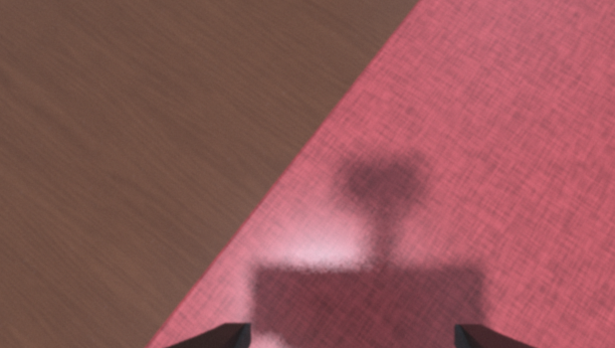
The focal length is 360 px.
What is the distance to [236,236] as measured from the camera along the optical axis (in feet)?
0.72

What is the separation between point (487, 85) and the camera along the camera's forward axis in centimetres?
22.2

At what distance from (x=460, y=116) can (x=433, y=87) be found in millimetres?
25

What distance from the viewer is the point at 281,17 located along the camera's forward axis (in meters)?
1.10

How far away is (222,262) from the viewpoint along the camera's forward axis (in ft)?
0.72

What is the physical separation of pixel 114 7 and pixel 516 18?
1.26 meters

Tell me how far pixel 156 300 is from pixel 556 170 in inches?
38.74

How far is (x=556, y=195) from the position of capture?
0.671ft

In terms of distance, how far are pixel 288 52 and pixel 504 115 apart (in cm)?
93.5

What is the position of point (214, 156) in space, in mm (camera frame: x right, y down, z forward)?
(-254, -50, 1034)

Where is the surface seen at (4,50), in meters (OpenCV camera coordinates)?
(-0.913, -0.379, 1.169)

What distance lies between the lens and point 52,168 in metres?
1.08

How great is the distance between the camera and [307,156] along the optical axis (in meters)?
0.23

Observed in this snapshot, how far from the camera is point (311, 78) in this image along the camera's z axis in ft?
3.44

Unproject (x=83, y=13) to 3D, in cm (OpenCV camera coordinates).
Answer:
(-69.2, -50.2, 117.0)

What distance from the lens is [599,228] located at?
0.20 metres
